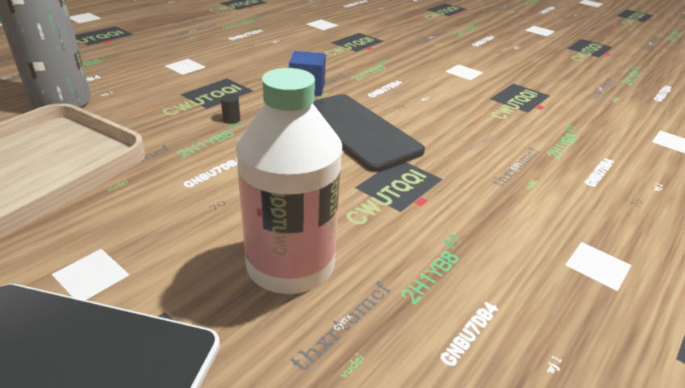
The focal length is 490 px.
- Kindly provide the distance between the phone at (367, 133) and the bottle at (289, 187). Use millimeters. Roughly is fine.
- 240 mm.
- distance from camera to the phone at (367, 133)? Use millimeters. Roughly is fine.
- 515 mm.
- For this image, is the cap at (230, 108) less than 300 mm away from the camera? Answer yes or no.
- No.
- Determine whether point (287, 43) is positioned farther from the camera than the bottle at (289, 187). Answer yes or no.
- Yes.
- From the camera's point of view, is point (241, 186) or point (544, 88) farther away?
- Point (544, 88).
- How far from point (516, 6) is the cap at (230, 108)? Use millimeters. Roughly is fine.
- 708 mm.
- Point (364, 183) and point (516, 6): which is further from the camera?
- Point (516, 6).
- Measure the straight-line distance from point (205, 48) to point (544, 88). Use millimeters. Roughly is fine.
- 473 mm.
